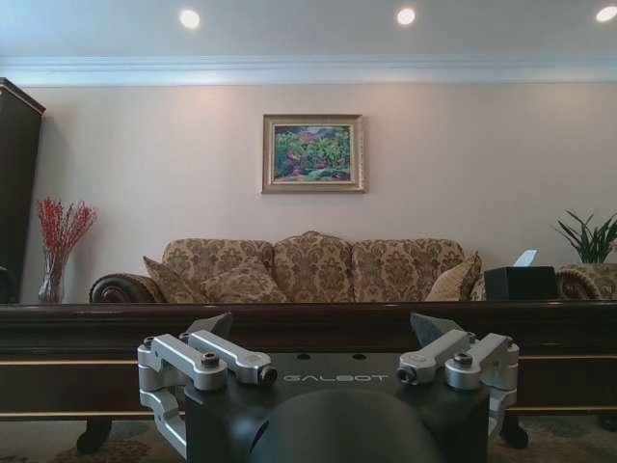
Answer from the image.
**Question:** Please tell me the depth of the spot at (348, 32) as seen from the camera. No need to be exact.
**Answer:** approximately 9 ft

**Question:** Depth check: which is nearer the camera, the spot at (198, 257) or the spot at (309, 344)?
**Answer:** the spot at (309, 344)

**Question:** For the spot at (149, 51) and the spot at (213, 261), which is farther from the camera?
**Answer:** the spot at (149, 51)

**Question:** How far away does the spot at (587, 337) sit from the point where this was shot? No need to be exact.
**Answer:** approximately 2 ft

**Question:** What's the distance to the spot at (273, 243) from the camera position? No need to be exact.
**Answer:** approximately 9 ft

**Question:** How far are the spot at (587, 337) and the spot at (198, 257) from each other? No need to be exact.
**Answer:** approximately 7 ft

